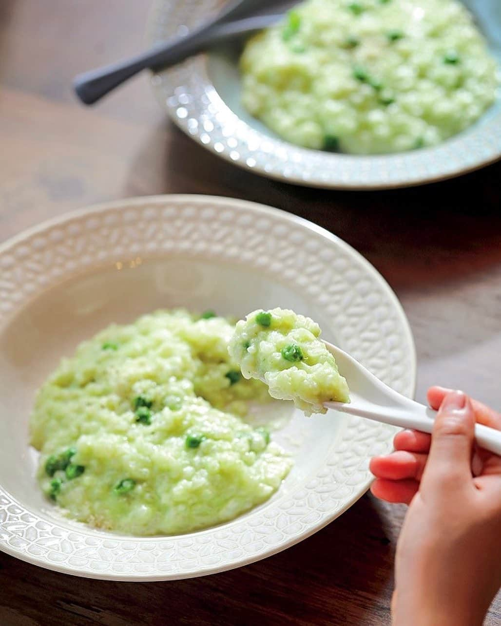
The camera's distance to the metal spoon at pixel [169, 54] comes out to 74cm.
